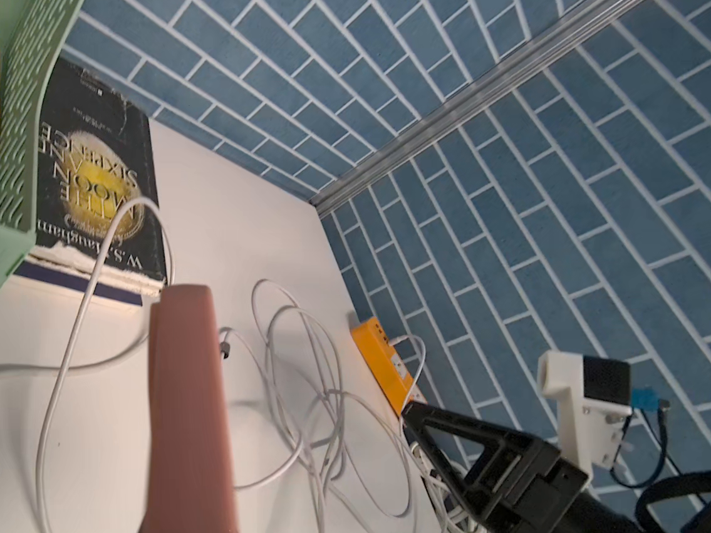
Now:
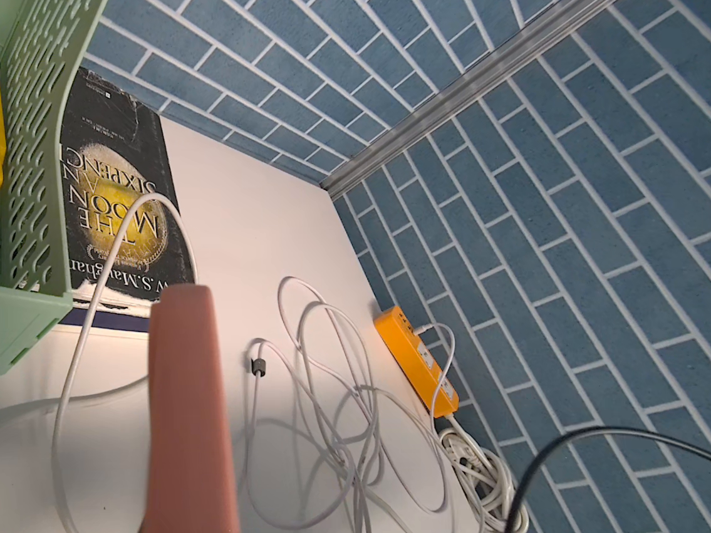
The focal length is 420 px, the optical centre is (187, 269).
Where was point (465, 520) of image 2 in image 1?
[427, 525]
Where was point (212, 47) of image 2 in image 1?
[202, 59]
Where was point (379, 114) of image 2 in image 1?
[364, 136]
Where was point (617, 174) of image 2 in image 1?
[582, 200]
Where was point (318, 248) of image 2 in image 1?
[299, 256]
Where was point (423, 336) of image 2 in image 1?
[398, 348]
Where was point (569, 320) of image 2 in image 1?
[536, 338]
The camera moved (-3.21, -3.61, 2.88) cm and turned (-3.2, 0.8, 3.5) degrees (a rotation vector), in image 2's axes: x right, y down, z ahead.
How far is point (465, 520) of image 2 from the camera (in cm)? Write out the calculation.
Same point in image 1: (427, 525)
Lens distortion: small, but non-square pixels can throw off triangulation
Depth by eye ≈ 55.3 cm
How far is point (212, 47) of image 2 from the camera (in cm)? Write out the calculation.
Same point in image 1: (202, 59)
Lens distortion: small, but non-square pixels can throw off triangulation
Depth by eye ≈ 46.9 cm
